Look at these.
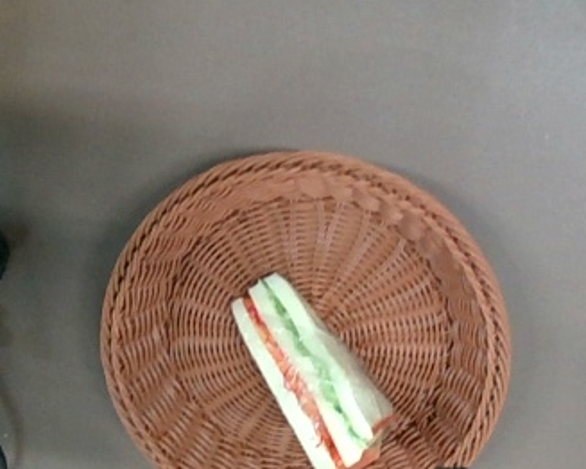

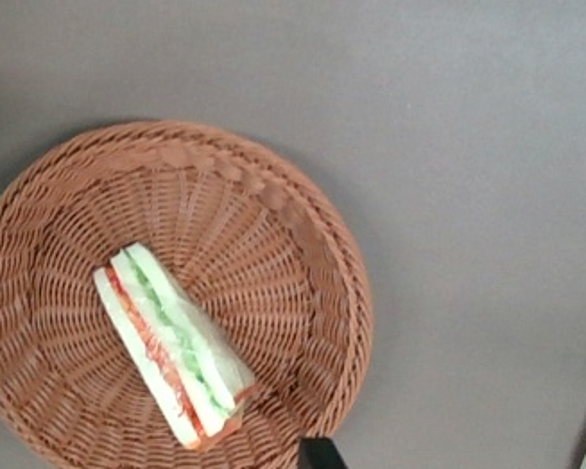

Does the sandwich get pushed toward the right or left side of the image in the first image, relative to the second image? right
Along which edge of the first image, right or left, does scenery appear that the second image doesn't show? left
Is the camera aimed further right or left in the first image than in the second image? left
